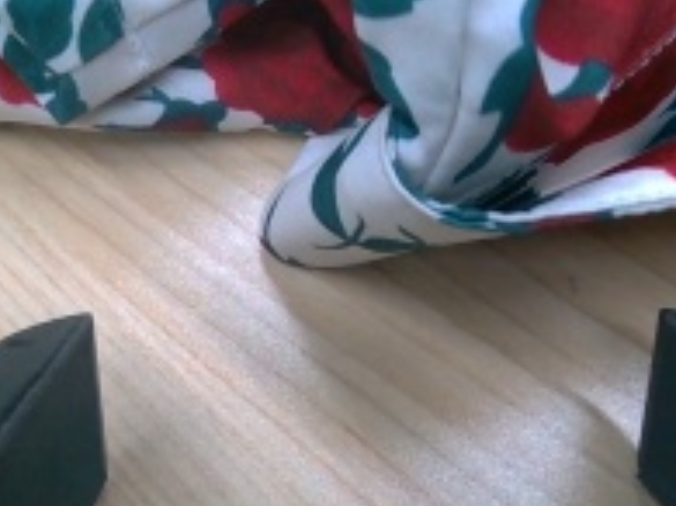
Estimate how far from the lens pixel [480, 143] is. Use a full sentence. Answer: In camera coordinates, pixel [480, 143] has a depth of 3.7 inches.
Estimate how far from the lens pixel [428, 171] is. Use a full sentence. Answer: In camera coordinates, pixel [428, 171] has a depth of 3.8 inches.
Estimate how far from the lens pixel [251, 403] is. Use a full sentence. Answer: In camera coordinates, pixel [251, 403] has a depth of 4.2 inches.
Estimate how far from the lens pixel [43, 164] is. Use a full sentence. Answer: In camera coordinates, pixel [43, 164] has a depth of 5.0 inches.
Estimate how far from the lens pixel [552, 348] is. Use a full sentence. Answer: In camera coordinates, pixel [552, 348] has a depth of 4.4 inches.
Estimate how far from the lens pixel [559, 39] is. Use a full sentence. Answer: In camera coordinates, pixel [559, 39] has a depth of 3.5 inches.
